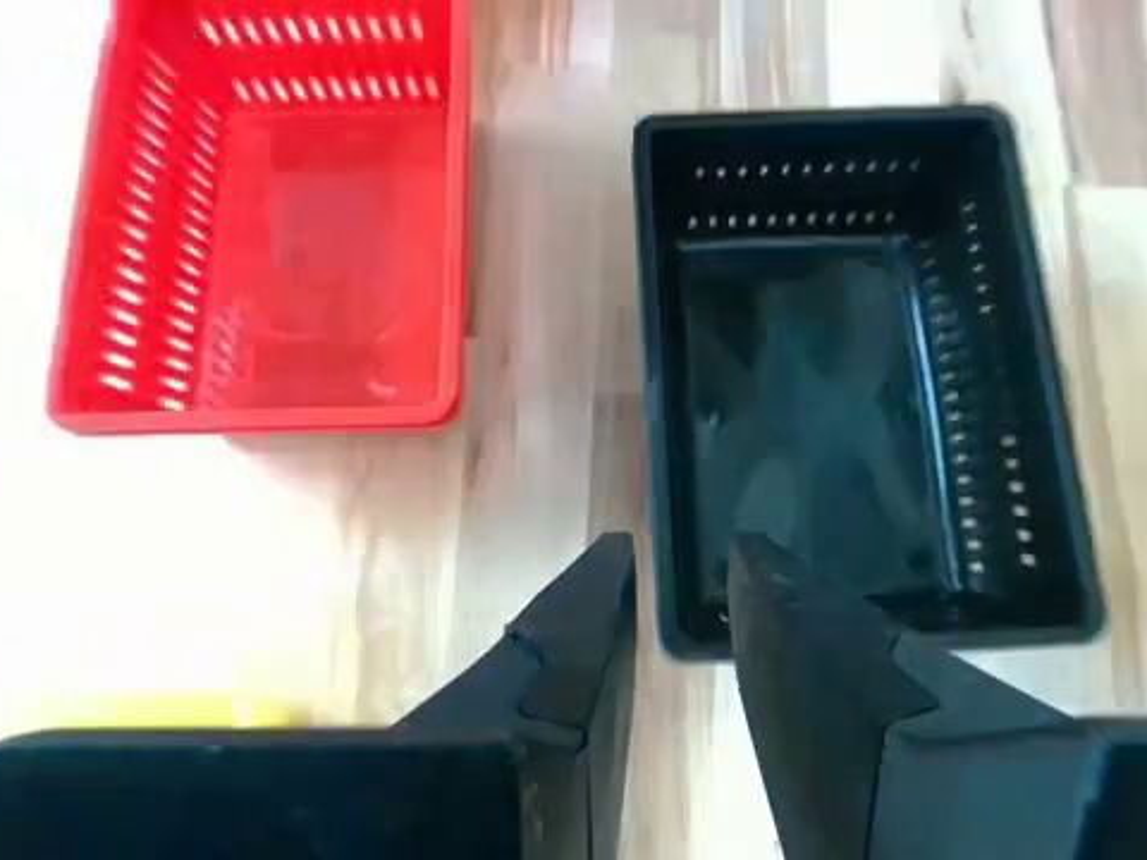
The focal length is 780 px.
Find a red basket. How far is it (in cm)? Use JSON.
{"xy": [266, 297], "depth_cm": 29.4}
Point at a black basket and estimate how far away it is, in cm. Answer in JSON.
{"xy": [856, 397], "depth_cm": 28.3}
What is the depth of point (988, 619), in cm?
21.1
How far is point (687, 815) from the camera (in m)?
0.249
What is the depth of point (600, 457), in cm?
28.0
